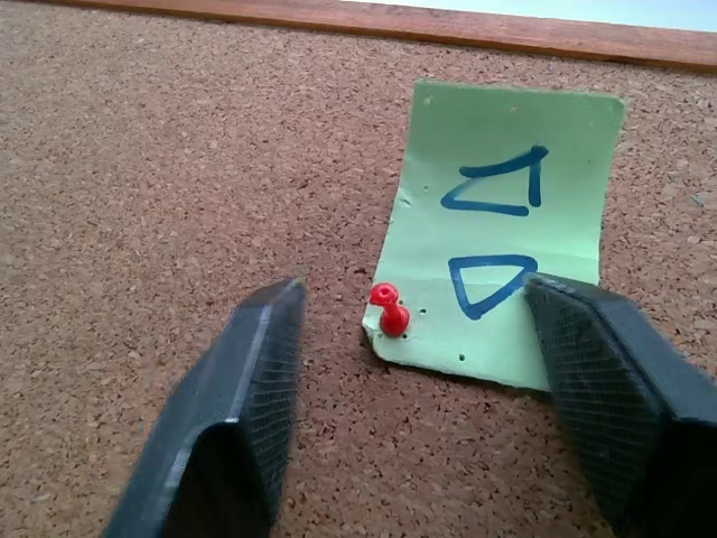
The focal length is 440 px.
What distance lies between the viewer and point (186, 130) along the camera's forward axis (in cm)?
14.4

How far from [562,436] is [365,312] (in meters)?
0.05

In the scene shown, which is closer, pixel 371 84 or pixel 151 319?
pixel 151 319

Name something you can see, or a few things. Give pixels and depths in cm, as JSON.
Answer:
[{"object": "green note", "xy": [500, 258], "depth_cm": 10.6}, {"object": "red pushpin", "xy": [389, 311], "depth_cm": 9.6}]

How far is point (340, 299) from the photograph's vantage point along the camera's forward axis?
105mm

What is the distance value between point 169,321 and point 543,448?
87 millimetres

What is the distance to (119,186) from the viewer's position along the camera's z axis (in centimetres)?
13.3

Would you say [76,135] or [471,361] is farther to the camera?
[76,135]

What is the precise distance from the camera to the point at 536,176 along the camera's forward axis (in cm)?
11.2

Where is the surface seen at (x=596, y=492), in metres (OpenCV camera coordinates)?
(0.041, 0.038, 0.074)

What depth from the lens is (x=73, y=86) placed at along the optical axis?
0.16 m

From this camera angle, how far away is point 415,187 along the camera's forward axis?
0.12m

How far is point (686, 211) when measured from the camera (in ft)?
0.35

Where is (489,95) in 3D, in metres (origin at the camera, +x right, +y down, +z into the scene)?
(0.034, -0.044, 0.110)

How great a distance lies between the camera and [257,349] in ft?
0.24

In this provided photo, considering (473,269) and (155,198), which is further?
(155,198)

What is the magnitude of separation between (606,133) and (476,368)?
6.5 centimetres

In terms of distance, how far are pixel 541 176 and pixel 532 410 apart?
0.192ft
